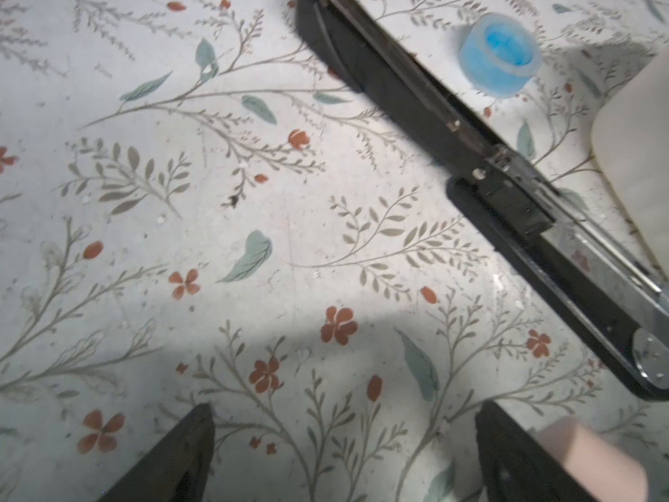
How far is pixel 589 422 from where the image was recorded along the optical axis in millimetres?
150

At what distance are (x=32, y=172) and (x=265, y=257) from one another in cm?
10.4

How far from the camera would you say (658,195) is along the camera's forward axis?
17.3cm

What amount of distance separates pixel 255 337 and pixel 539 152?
0.674ft

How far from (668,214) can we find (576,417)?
122mm

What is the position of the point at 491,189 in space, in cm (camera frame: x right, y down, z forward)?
(8.2, -3.0, 15.8)

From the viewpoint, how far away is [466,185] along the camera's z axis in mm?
168

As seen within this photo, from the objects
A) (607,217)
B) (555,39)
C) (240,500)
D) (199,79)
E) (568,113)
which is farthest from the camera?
(555,39)

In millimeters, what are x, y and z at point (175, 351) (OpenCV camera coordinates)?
(-63, 37, 127)

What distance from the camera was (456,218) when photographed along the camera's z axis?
17.1cm

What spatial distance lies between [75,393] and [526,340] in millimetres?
196

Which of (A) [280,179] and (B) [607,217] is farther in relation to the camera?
(B) [607,217]

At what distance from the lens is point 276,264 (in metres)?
0.145

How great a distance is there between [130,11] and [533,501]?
0.842 ft

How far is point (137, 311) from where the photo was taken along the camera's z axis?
0.128 m

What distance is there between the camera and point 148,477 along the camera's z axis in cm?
6.9

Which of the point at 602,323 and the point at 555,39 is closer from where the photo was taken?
the point at 602,323

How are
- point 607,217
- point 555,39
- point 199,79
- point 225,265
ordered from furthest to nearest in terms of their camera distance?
point 555,39 → point 607,217 → point 199,79 → point 225,265

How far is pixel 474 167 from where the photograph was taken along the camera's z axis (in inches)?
6.14

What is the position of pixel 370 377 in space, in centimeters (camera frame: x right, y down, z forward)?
(1.6, 5.2, 13.7)

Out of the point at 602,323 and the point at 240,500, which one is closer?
the point at 240,500

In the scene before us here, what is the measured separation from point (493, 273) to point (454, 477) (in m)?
0.092

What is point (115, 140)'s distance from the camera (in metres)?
0.148
